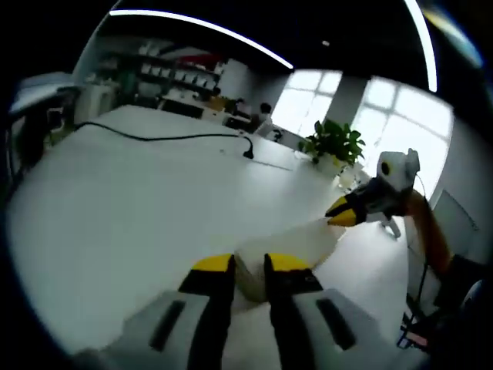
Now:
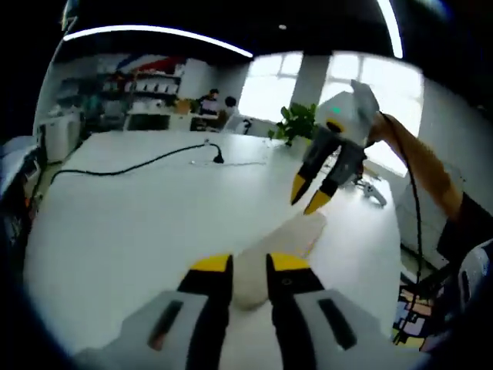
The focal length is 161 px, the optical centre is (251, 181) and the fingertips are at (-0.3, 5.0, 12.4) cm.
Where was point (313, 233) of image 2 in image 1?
[326, 246]
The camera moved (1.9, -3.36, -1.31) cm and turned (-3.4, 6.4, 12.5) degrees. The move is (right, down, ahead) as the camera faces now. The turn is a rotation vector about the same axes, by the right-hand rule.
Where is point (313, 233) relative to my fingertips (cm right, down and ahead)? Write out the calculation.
Same point in image 1: (326, 246)
Lens distortion: too large to triangulate
Depth by eye ≈ 24.9 cm
Right of the camera ≈ 10.5 cm
Down from the camera ≈ 8.7 cm
From the fingertips = (right, down, depth) − fingertips = (10.5, 8.7, 24.9) − (-0.3, 5.0, 12.4) = (10.8, 3.7, 12.5) cm
Is that point where the fingertips would close? no
